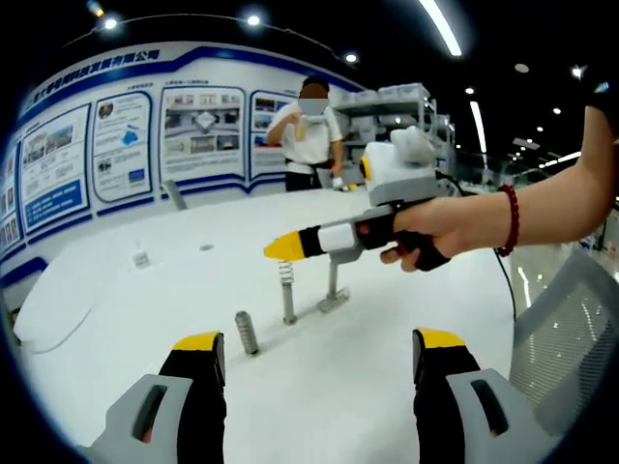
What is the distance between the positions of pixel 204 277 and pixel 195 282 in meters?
0.021

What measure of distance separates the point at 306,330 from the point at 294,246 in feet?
0.370

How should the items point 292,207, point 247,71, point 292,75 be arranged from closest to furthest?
point 292,207 → point 247,71 → point 292,75

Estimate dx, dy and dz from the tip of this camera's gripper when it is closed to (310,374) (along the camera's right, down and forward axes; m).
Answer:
(-0.007, 0.078, 0.055)

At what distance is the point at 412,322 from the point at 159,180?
87.03 inches

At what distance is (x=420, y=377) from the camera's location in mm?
69

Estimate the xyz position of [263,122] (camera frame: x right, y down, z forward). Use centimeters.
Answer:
(-60.2, -134.9, 209.2)

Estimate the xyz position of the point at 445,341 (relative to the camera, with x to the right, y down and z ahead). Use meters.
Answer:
(0.067, 0.054, 0.080)

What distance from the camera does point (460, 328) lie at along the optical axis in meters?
0.207

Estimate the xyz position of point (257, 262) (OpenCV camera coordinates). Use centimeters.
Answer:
(-11.3, 5.1, 39.5)

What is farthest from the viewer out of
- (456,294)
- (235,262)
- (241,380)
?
(235,262)

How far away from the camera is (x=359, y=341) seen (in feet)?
0.696

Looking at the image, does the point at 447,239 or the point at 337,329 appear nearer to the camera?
the point at 447,239

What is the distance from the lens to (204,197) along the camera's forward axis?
1.944 m

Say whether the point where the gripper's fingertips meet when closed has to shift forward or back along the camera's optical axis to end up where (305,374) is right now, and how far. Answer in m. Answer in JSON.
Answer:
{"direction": "forward", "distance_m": 0.055}

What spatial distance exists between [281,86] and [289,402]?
2.819m

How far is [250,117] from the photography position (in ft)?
6.437

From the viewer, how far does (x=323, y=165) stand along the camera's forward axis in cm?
154.5

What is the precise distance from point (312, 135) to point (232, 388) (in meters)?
1.540

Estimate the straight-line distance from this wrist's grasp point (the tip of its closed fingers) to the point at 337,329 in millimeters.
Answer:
132

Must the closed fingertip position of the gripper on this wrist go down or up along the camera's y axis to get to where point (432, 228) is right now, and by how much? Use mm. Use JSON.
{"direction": "up", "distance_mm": 66}

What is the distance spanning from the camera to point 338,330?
0.232 metres

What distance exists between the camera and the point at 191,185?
5.882 ft

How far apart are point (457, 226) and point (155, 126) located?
2283 millimetres

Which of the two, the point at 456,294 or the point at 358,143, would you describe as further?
the point at 358,143

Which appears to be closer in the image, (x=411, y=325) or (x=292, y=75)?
(x=411, y=325)

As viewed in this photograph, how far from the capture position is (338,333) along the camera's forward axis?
8.91 inches
